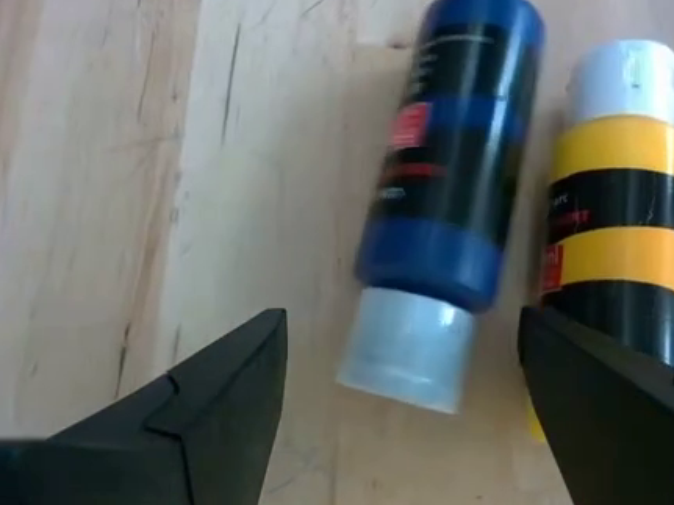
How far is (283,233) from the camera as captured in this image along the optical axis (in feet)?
0.445

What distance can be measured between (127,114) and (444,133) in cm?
8.7

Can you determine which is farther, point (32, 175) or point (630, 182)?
point (32, 175)

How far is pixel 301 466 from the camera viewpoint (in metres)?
0.122

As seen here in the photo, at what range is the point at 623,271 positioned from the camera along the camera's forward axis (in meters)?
0.103

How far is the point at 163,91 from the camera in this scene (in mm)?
144

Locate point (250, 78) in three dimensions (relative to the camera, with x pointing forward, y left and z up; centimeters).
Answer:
(14.6, 2.4, 4.9)

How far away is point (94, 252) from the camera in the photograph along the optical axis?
132 mm

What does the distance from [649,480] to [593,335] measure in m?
0.028

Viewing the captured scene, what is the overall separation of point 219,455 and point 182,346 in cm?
6.1

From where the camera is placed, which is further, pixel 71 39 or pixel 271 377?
pixel 71 39

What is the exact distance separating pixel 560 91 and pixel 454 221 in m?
0.075

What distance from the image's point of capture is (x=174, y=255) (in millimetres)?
133

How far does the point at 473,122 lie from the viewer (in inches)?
4.28

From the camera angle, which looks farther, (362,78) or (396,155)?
(362,78)

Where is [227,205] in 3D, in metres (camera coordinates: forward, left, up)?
(0.137, 0.029, 0.012)

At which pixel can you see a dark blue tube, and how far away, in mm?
(448, 189), 106 mm

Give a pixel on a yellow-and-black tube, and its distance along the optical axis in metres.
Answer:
[620,205], 0.107 metres

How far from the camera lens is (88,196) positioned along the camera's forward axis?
136mm
